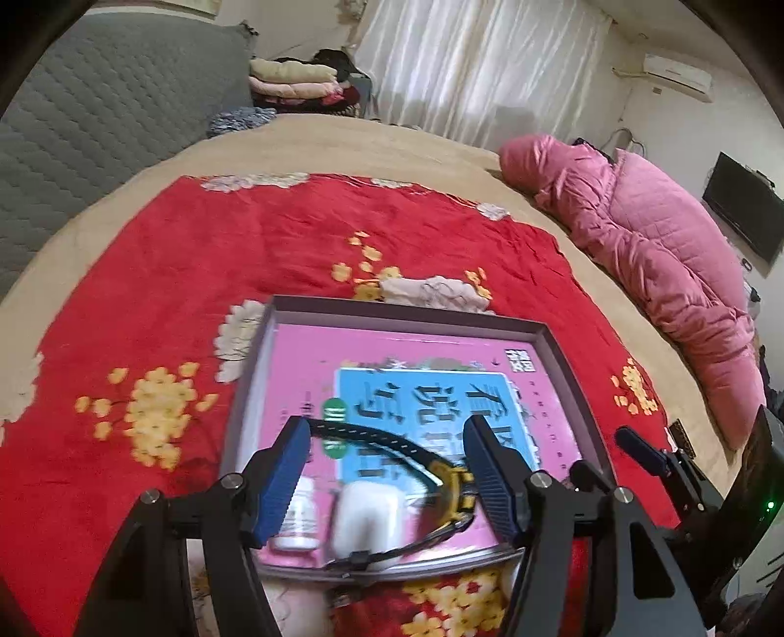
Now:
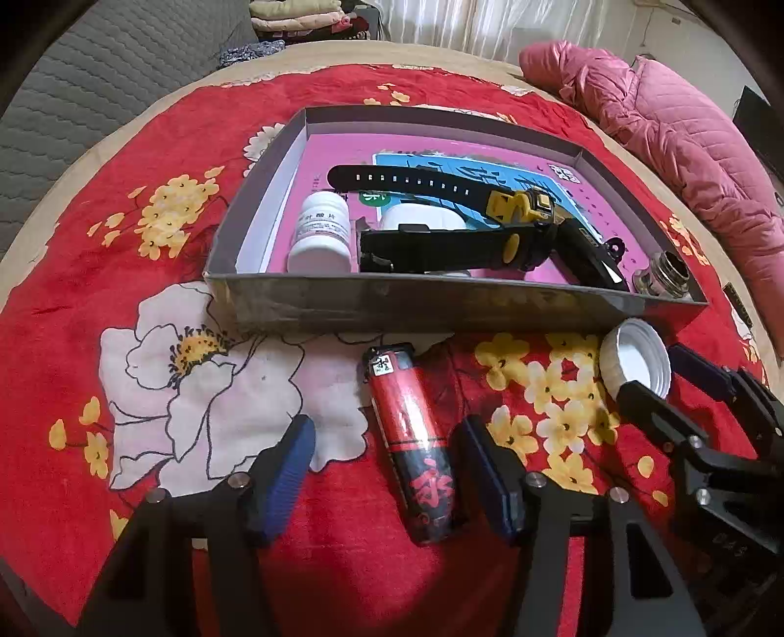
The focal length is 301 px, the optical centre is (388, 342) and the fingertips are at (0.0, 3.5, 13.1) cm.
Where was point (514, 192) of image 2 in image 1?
[451, 461]
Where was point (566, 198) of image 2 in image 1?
[513, 405]
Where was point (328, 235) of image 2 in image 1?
[300, 536]
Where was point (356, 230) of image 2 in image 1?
[320, 502]
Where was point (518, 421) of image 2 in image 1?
[431, 620]
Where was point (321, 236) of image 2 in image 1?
[295, 538]
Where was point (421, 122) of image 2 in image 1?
[387, 316]
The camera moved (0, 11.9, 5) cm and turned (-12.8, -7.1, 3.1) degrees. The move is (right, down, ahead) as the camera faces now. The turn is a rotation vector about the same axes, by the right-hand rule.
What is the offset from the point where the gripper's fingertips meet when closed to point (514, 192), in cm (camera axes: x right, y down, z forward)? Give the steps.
Match in image 1: (451, 461)
Lens distortion: too large to triangulate
Depth ≈ 14.0 cm
Right of the camera ≈ 6.9 cm
Down from the camera ≈ -8.2 cm
Offset = (right, down, depth) - fingertips = (6.9, -8.2, 14.0) - (0.0, 3.5, 13.1) = (6.9, -11.7, 0.9) cm
Between the fingers? no
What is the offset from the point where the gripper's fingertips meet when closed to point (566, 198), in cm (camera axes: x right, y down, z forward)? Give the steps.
Match in image 1: (513, 405)
Lens distortion: too large to triangulate
Depth ≈ 20.5 cm
Right of the camera ≈ 15.4 cm
Down from the camera ≈ -12.4 cm
Offset = (right, down, depth) - fingertips = (15.4, -12.4, 20.5) - (0.0, 3.5, 13.1) = (15.4, -15.9, 7.4) cm
Between the fingers? no
